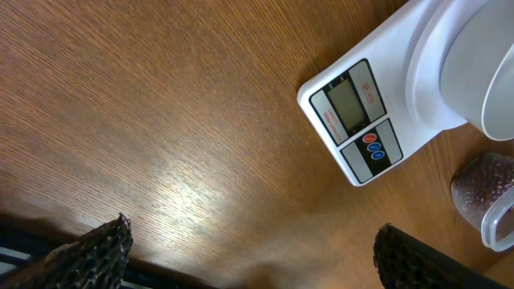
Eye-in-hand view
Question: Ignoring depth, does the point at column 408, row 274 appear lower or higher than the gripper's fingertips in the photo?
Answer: lower

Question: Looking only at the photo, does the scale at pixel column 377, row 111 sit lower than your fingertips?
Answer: no

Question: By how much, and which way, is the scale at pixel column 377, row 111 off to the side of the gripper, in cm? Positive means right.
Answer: 11.1

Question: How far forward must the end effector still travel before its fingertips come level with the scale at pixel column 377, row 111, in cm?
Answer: 15.8

